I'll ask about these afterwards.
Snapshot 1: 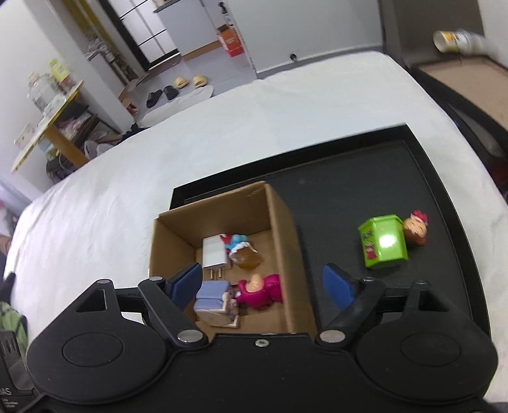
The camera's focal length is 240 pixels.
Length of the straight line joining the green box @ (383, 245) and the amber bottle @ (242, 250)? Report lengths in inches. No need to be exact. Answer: 6
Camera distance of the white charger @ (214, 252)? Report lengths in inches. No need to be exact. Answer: 12
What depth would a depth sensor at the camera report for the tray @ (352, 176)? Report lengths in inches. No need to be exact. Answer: 13
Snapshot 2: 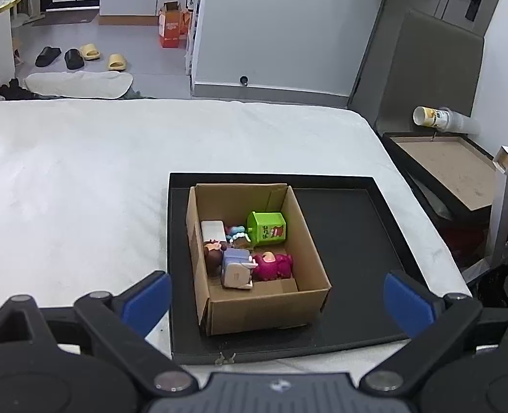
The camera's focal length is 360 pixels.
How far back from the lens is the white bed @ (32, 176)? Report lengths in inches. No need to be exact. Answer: 24
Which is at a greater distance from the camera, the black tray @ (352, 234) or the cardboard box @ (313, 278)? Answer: black tray
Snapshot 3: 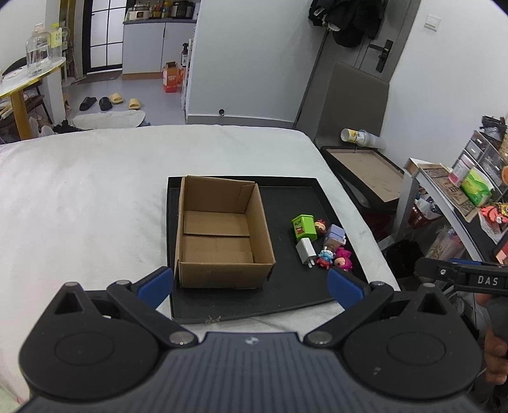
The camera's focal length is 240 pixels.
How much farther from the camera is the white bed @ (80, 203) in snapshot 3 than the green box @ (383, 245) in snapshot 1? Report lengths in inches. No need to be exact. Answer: 10
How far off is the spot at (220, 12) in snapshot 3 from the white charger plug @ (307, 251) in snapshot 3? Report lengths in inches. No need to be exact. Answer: 63
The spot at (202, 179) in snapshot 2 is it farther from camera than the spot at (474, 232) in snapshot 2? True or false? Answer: false
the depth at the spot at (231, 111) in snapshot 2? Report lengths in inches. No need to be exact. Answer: 35
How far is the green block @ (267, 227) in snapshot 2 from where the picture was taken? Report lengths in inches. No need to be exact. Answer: 21
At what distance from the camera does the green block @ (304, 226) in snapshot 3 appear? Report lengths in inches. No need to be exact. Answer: 20
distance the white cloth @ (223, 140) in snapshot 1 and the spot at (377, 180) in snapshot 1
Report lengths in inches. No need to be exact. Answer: 13
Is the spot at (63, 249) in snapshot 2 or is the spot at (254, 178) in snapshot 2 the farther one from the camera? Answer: spot at (254, 178) in snapshot 2
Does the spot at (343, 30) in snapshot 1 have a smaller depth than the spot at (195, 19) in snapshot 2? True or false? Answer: true
